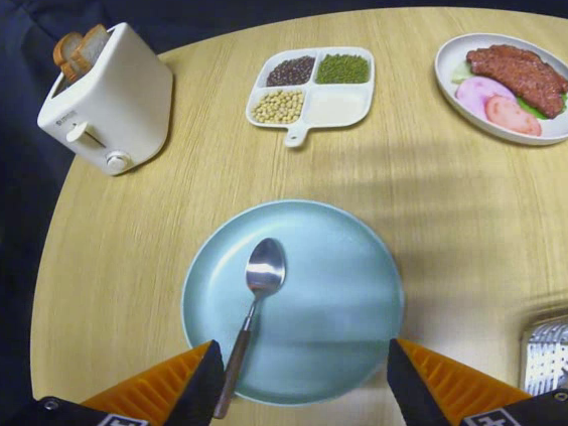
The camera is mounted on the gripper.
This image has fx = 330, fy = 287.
**Question:** From the camera, how far is the white toaster at (108, 104)? Give it in cm.
**Answer:** roughly 32.6 centimeters

**Question:** distance from the tabletop at (476, 243) to point (360, 278)? Give it in cm.
**Answer:** roughly 11.6 centimeters

**Question:** How distant is the white toaster at (108, 104) from the pale blue plate at (345, 313)? Give it in cm.
**Answer:** roughly 36.1 centimeters

**Question:** How far into the scene is the tabletop at (476, 243), counting from the camera? Give it in cm.
**Answer:** roughly 26.6 centimeters

